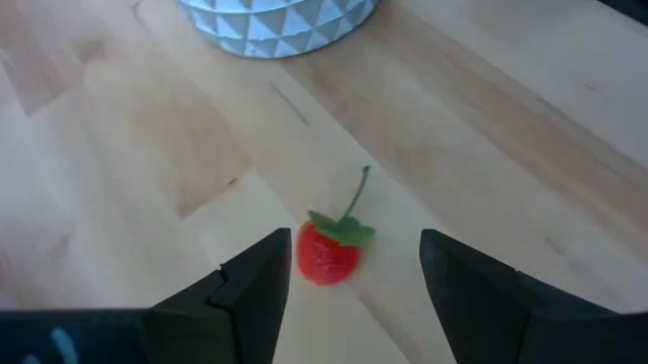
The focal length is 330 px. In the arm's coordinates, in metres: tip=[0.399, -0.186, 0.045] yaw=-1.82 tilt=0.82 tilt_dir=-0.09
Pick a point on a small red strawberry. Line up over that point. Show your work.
Small red strawberry: at (326, 257)
Where the gripper would land: (363, 262)
Gap right in the picture ≈ -0.015 m
Gap up in the picture ≈ 0.000 m
Picture right, in the arm's axes = (cos(yaw), sin(yaw)) = (cos(-1.82), sin(-1.82)) = (-0.247, -0.969)
Picture up, in the arm's axes = (-sin(yaw), cos(yaw)) = (0.969, -0.247)
Move = gap right × picture right + gap up × picture up = -0.015 × (-0.247, -0.969) + 0.000 × (0.969, -0.247) = (0.004, 0.015) m
New position = tip + move = (0.399, -0.186) + (0.004, 0.015) = (0.403, -0.171) m
Distance to move = √(0.004² + 0.015²) = 0.016 m
Lined up before moving (within 0.02 m)? 0.016 < 0.02, so yes
